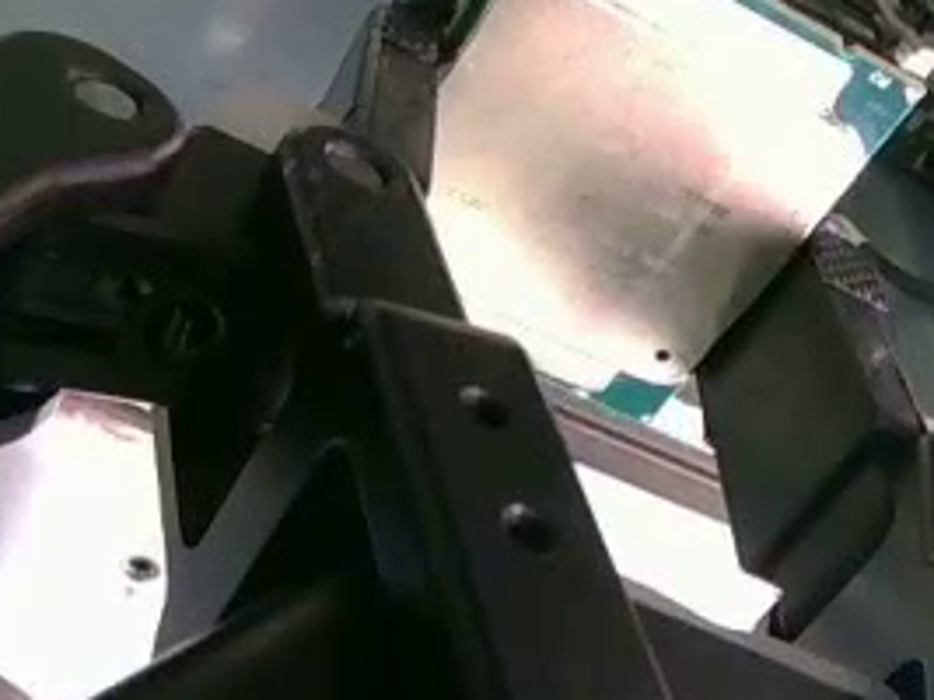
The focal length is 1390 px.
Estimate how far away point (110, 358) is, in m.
0.109
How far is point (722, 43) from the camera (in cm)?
14.1
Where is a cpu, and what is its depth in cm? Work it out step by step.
Location: (648, 180)
Edges: (440, 65), (784, 254)
Span in pixels = √((784 − 440)² + (254 − 65)²) = 393 px
Physical span ≈ 4.3 cm
Depth = focal length × physical span ÷ span in pixels = 1390 × 4.3 ÷ 393 = 15.2 cm
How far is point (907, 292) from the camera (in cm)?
31.8
